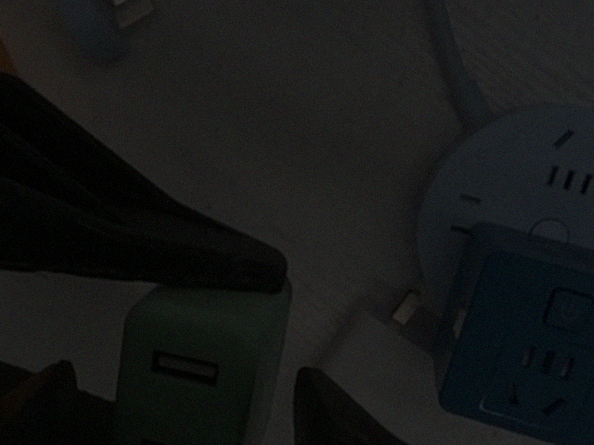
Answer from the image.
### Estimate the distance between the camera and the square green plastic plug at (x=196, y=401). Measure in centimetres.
13.7

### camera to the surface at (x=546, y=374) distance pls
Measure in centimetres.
25.6

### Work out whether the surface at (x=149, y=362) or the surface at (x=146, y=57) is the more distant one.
surface at (x=146, y=57)

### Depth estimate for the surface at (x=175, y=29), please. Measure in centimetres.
34.6

